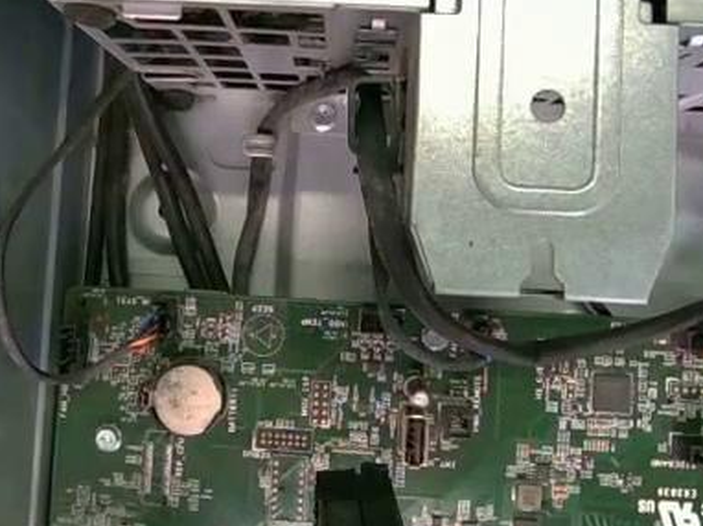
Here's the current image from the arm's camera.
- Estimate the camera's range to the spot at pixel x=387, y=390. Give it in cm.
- 21.8cm
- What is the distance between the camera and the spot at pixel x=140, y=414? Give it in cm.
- 21.7cm
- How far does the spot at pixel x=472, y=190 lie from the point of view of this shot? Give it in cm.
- 13.5cm
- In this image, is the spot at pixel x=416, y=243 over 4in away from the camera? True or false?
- true
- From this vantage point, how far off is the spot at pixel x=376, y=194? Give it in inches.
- 5.7in
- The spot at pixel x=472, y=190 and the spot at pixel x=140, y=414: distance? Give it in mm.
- 131mm
